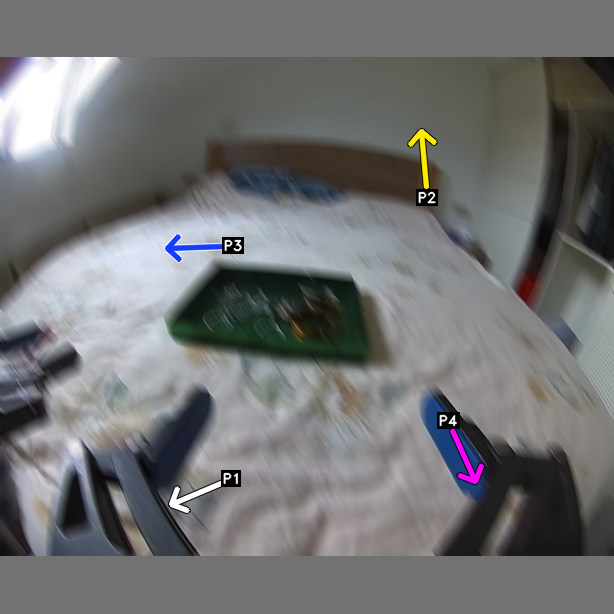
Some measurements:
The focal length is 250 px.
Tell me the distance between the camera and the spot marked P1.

Close to 14.6 centimeters.

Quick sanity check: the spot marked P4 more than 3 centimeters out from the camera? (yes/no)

yes

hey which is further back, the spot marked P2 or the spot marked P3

That's the spot marked P2.

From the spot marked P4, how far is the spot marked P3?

Approximately 84.7 centimeters.

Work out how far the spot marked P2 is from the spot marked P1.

It's about 231.3 centimeters.

